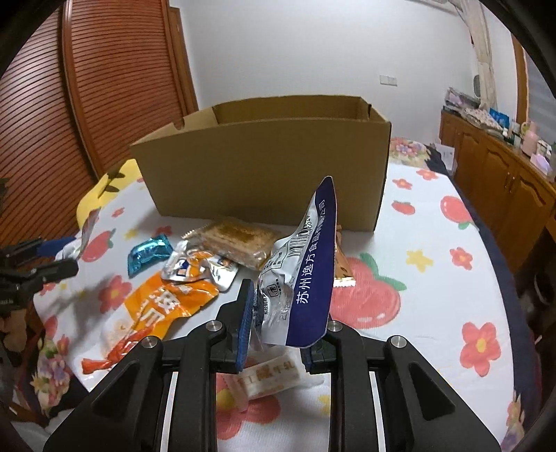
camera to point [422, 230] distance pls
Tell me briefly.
21.2 cm from the camera.

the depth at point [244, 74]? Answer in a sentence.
It's 170.1 cm away.

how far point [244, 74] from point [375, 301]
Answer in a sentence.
It's about 225.4 cm.

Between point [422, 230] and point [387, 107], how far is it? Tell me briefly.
Best guess: 202.7 cm.

